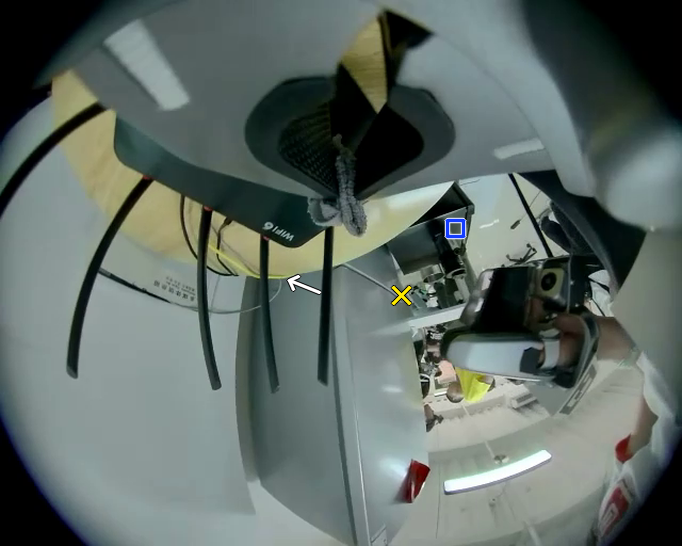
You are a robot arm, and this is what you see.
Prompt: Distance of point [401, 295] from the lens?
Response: 0.739 m

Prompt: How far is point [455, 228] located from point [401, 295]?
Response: 0.384 m

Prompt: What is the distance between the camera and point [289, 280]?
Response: 0.556 m

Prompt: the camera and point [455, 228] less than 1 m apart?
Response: Yes

